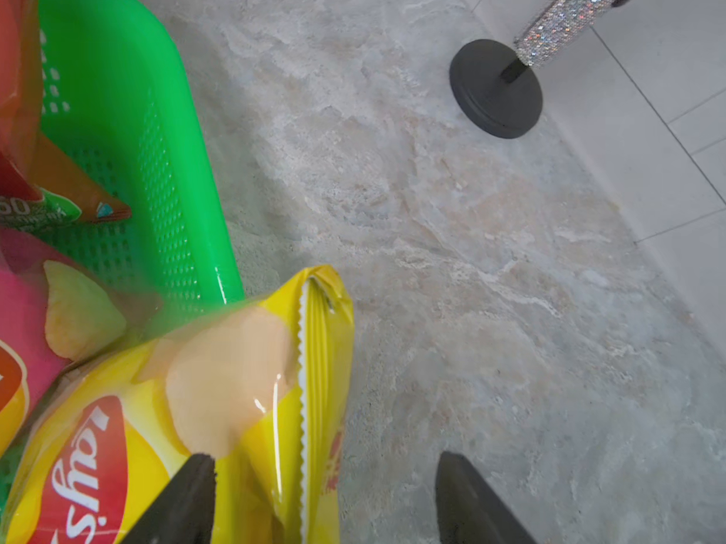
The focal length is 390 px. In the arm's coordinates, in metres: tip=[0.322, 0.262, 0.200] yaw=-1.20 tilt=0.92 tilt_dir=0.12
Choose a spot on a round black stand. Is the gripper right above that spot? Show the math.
Round black stand: pixel (497, 88)
Going straight down, the gripper lands at: (321, 469)
Error right in the picture ≈ 0.239 m
Error up in the picture ≈ 0.323 m
Picture right, in the arm's axes = (cos(yaw), sin(yaw)) = (cos(-1.20), sin(-1.20)) = (0.362, -0.932)
Picture up, in the arm's axes = (-sin(yaw), cos(yaw)) = (0.932, 0.362)
Move = error right * picture right + error up * picture up = 0.239 * (0.362, -0.932) + 0.323 * (0.932, 0.362) = (0.388, -0.106) m
New position = tip + move = (0.322, 0.262) + (0.388, -0.106) = (0.710, 0.156) m
Distance to move = sqrt(0.388^2 + (-0.106)^2) = 0.402 m
Lined up (within 0.02 m)? 0.402 >= 0.02, so no
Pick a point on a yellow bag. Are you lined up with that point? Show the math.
Yellow bag: pixel (231, 389)
Going straight down, the gripper lands at: (321, 469)
Error right in the picture ≈ -0.023 m
Error up in the picture ≈ 0.018 m
Picture right, in the arm's axes = (cos(yaw), sin(yaw)) = (cos(-1.20), sin(-1.20)) = (0.362, -0.932)
Picture up, in the arm's axes = (-sin(yaw), cos(yaw)) = (0.932, 0.362)
Move = error right * picture right + error up * picture up = -0.023 * (0.362, -0.932) + 0.018 * (0.932, 0.362) = (0.008, 0.028) m
New position = tip + move = (0.322, 0.262) + (0.008, 0.028) = (0.330, 0.290) m
Distance to move = sqrt(0.008^2 + 0.028^2) = 0.029 m
Lined up (within 0.02 m)? 0.029 >= 0.02, so no
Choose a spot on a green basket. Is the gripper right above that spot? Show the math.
Green basket: pixel (117, 111)
Going straight down, the gripper lands at: (321, 469)
Error right in the picture ≈ -0.101 m
Error up in the picture ≈ 0.184 m
Picture right, in the arm's axes = (cos(yaw), sin(yaw)) = (cos(-1.20), sin(-1.20)) = (0.362, -0.932)
Picture up, in the arm's axes = (-sin(yaw), cos(yaw)) = (0.932, 0.362)
Move = error right * picture right + error up * picture up = -0.101 * (0.362, -0.932) + 0.184 * (0.932, 0.362) = (0.135, 0.161) m
New position = tip + move = (0.322, 0.262) + (0.135, 0.161) = (0.457, 0.423) m
Distance to move = sqrt(0.135^2 + 0.161^2) = 0.210 m
Lined up (within 0.02 m)? 0.210 >= 0.02, so no
